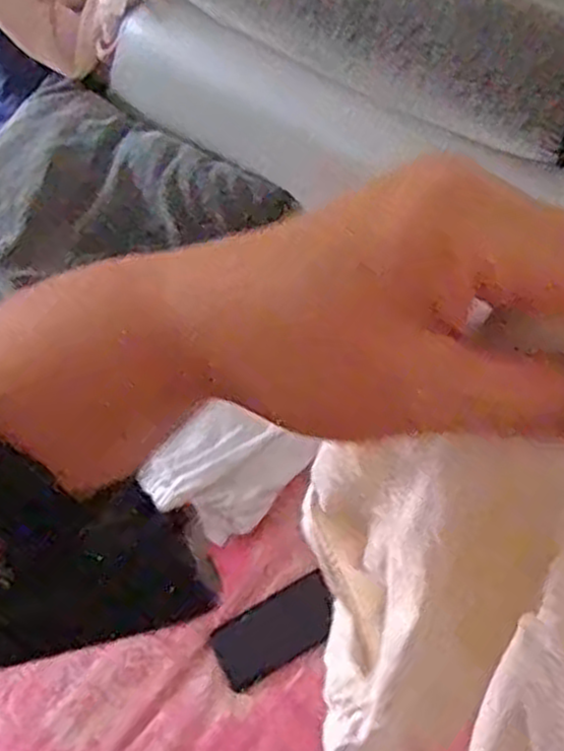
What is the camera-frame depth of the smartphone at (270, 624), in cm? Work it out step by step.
Opposite edges: (218, 666), (331, 597)
Actual span across the view ≈ 15.0 cm
Span in pixels = √((331 - 218)² + (666 - 597)²) = 132 px
Focal length ≈ 800 px
Depth = focal length · actual span / span in pixels = 800 · 15.0 / 132 = 90.9 cm
